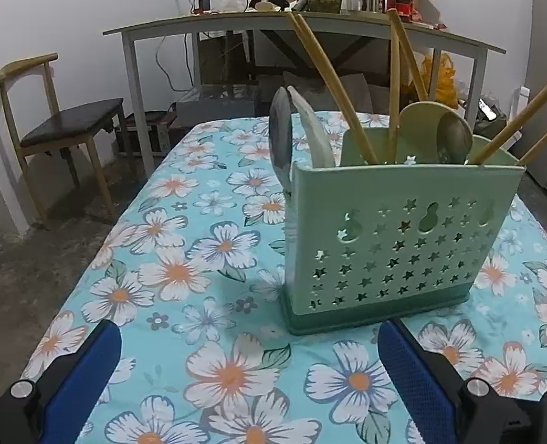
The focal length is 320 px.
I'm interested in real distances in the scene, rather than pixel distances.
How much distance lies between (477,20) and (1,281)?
2.92 m

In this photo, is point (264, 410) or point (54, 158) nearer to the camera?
point (264, 410)

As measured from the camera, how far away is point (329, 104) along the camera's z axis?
1320 mm

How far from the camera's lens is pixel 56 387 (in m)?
0.06

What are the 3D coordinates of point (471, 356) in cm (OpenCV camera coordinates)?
(16.5, 10.8, 21.2)

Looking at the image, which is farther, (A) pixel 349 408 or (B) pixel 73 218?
(B) pixel 73 218

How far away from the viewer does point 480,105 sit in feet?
5.17

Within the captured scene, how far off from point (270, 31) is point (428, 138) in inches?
67.79

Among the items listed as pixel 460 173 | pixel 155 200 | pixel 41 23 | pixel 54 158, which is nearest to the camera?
pixel 460 173

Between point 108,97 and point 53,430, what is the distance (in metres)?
1.86

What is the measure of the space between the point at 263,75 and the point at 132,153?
2.984ft

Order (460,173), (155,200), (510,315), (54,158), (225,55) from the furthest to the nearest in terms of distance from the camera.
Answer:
(225,55) → (54,158) → (155,200) → (510,315) → (460,173)

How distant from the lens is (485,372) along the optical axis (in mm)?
198

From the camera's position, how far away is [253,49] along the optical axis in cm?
184.7

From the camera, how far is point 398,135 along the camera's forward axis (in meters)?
0.22

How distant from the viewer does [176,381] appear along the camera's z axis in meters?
0.20

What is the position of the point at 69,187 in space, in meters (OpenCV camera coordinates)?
(-1.009, -0.184, 1.367)

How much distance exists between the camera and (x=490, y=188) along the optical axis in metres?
0.19

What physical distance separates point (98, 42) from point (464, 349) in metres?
1.87

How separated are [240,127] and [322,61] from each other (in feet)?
1.34

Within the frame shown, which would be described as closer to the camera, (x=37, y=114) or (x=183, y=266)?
(x=183, y=266)

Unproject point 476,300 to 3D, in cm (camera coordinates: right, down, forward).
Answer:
(19.6, 7.2, 25.9)

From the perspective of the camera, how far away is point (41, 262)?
0.97m
